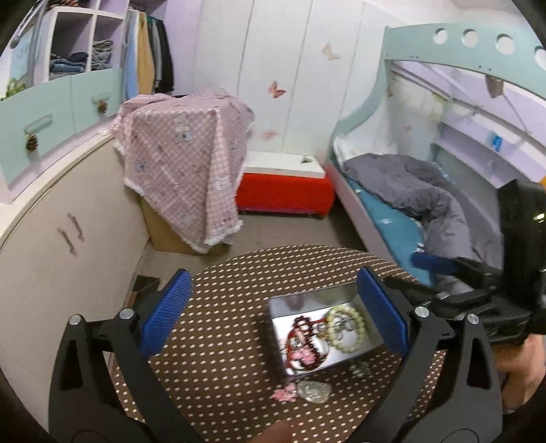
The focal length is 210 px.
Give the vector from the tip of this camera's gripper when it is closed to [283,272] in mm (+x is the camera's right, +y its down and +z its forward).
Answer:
(15, 63, 196)

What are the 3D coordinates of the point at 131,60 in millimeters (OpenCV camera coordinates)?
(-689, -726, 637)

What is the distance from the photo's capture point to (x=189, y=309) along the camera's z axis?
24.8cm

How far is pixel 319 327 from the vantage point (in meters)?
0.25

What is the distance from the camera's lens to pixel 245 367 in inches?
7.78

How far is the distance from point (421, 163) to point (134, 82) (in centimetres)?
194.7

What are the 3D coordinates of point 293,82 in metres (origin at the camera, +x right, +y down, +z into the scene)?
(0.138, -0.916, 1.297)

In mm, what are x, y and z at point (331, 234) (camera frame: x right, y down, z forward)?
(414, 173, 1486)

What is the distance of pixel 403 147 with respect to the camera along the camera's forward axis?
1622 mm

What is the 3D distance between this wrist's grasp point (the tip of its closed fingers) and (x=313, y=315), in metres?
0.18

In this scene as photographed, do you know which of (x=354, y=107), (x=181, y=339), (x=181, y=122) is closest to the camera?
(x=181, y=339)

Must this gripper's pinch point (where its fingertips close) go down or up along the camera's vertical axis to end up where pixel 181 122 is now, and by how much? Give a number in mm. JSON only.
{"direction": "up", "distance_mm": 390}

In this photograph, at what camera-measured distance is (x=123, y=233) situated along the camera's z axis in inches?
32.02

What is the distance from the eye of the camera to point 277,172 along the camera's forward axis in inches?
54.55

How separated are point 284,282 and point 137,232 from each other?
3.248ft

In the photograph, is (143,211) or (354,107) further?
(354,107)

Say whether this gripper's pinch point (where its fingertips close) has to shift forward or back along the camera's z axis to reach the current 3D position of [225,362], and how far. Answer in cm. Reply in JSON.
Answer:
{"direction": "forward", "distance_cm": 6.8}

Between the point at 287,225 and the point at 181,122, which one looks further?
the point at 287,225

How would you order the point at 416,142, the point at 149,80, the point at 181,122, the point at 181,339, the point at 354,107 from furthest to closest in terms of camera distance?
the point at 416,142, the point at 354,107, the point at 149,80, the point at 181,122, the point at 181,339

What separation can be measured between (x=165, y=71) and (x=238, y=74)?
0.51 m

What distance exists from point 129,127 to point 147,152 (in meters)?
0.15

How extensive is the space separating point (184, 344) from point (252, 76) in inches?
59.73

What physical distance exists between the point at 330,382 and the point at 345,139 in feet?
5.34

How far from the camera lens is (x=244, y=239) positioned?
4.398 ft

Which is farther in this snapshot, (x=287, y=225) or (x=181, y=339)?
(x=287, y=225)

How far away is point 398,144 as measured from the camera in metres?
1.61

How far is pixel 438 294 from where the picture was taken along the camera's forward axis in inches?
3.92
